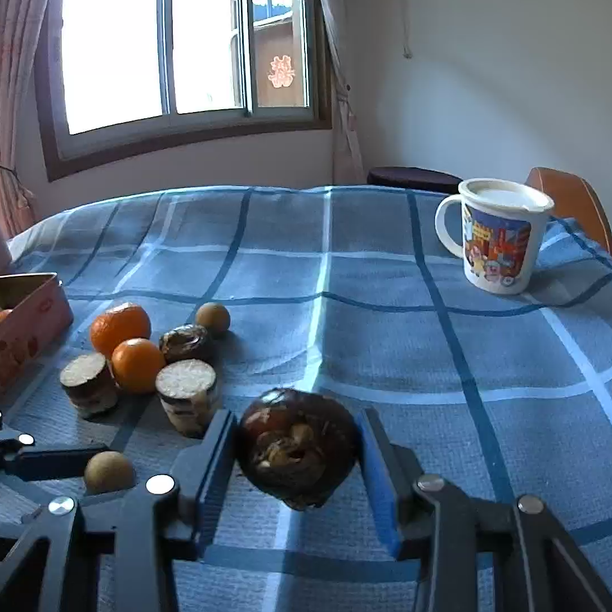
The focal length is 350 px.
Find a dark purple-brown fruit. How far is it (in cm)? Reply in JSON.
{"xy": [298, 441], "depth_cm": 10.0}
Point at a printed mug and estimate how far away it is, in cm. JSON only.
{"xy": [505, 215], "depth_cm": 24.0}
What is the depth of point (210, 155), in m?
1.471
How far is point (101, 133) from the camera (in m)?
1.051
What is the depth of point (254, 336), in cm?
24.7
